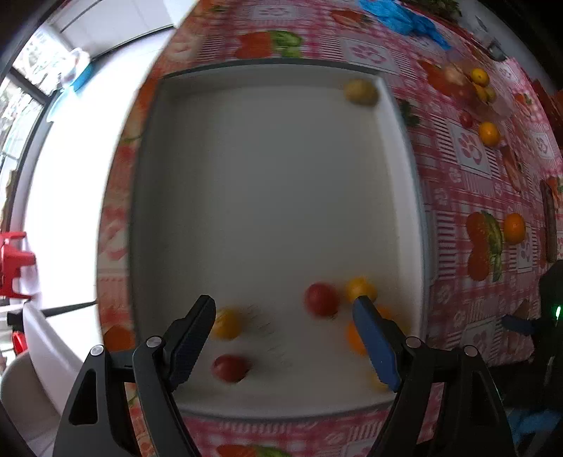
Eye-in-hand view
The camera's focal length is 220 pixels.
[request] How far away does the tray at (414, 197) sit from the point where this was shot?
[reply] It's roughly 5.7 in from the lens.
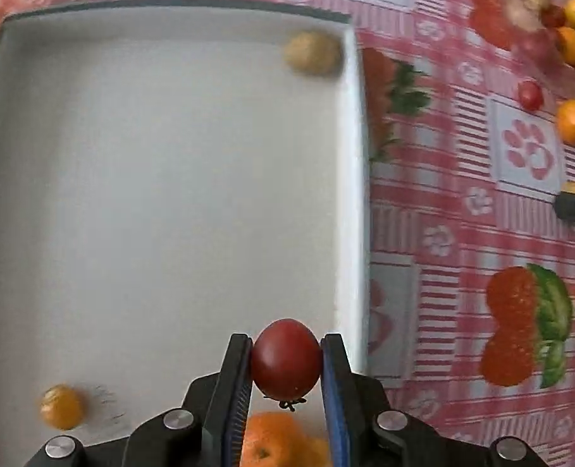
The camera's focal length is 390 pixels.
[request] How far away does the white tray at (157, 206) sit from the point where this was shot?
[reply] It's roughly 7.8 in from the lens.
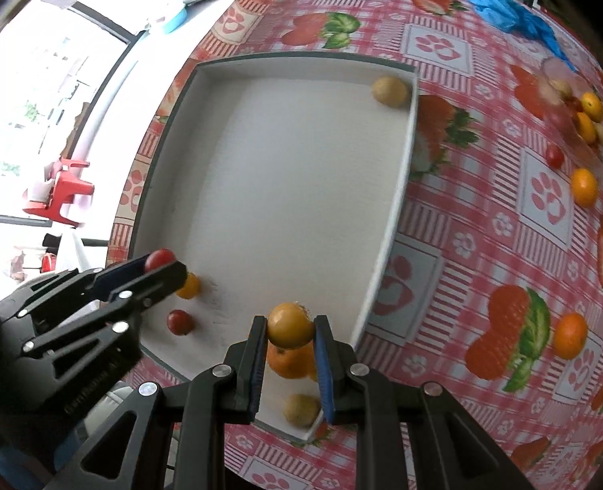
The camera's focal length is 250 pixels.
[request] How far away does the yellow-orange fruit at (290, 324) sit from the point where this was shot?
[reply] It's roughly 4.2 in from the lens.
